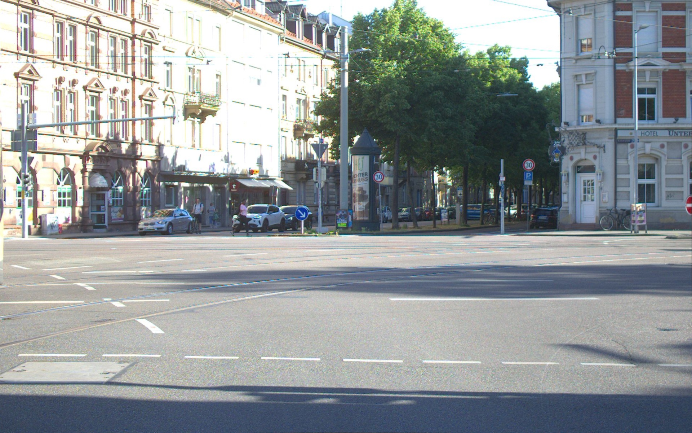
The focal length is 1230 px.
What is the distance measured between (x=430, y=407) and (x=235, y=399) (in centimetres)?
140

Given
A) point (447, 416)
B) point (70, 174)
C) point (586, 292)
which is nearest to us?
point (447, 416)

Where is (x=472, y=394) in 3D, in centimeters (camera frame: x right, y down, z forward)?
(97, 136, 932)

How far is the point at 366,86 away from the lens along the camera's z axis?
68752 mm

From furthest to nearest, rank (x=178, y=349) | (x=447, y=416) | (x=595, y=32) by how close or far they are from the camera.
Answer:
(x=595, y=32)
(x=178, y=349)
(x=447, y=416)

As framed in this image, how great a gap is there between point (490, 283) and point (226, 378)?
10.8 m

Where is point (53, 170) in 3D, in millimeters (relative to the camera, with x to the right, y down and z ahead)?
(-14814, -2098, 63103)

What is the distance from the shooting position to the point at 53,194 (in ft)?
207

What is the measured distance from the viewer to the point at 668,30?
57571 millimetres

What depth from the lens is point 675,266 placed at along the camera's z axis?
2404 cm

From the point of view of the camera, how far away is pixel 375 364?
35.2ft

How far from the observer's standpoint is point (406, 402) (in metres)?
8.93

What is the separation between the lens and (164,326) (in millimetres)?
13294

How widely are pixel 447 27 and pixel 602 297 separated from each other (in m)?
54.4

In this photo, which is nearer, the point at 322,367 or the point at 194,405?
the point at 194,405

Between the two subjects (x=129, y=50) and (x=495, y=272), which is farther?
(x=129, y=50)

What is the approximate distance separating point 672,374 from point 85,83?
5902cm

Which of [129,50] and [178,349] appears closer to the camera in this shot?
[178,349]

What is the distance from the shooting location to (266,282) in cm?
1979

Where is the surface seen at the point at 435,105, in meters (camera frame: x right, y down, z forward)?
(5.17, -5.93, 69.10)

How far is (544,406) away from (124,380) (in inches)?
124

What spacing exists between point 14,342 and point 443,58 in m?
58.0

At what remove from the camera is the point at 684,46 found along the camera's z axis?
57.5m
